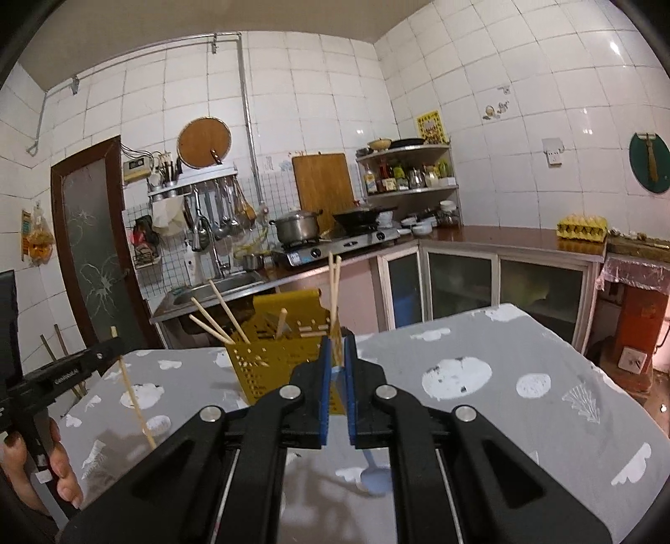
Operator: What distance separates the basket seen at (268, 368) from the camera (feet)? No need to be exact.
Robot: Approximately 1 foot
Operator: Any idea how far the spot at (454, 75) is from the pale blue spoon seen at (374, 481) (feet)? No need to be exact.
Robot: Approximately 7 feet
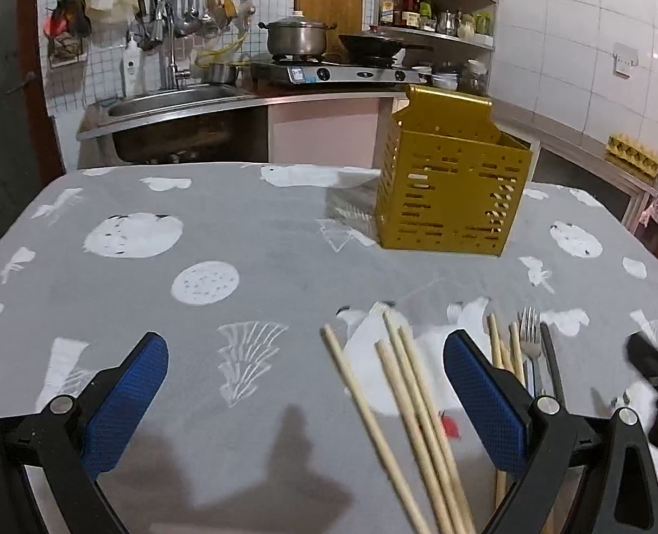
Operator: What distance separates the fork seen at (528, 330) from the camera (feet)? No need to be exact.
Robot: Approximately 1 foot
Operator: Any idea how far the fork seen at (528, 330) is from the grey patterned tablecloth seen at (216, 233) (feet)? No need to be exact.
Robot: Approximately 1 foot
